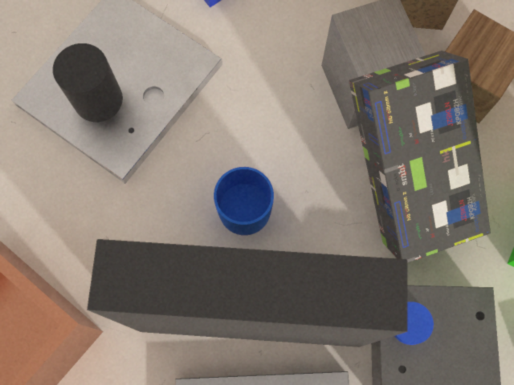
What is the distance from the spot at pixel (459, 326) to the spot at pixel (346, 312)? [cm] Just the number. 14
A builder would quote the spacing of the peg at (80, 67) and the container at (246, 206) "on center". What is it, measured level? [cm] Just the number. 13
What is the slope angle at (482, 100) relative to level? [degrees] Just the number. 90
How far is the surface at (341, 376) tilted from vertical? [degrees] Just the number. 89
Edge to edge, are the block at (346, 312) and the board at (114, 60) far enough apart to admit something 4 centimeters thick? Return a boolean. true
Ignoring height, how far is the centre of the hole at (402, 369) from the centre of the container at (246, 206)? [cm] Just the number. 14
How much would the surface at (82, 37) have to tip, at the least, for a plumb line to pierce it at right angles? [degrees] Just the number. 0
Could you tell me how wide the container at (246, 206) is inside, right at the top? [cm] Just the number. 3
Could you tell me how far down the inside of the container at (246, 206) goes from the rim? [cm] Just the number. 3
